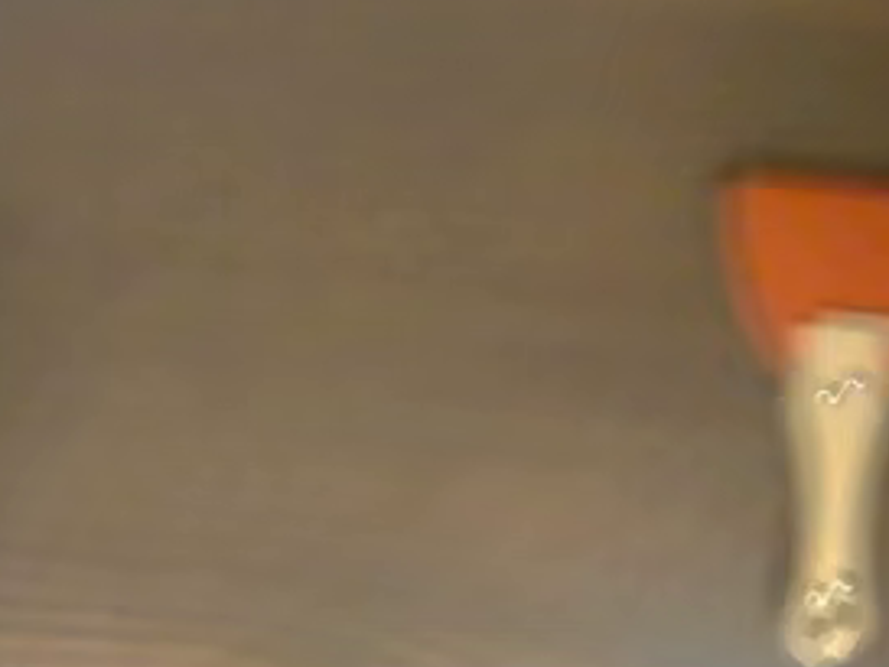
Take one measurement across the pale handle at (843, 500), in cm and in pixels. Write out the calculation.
Actual span: about 13.3 cm
Endpoints: (843, 313), (843, 658)
Span in pixels = 658 - 313 = 345 px
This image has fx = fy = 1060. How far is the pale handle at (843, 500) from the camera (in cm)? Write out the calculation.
Distance = focal length * actual span / span in pixels = 1060 * 13.3 / 345 = 40.9 cm
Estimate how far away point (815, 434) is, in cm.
40.0
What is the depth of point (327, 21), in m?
0.428
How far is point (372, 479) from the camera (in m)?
0.406
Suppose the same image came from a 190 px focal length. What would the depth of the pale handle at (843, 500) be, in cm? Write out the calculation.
Distance = focal length * actual span / span in pixels = 190 * 13.3 / 345 = 7.3 cm
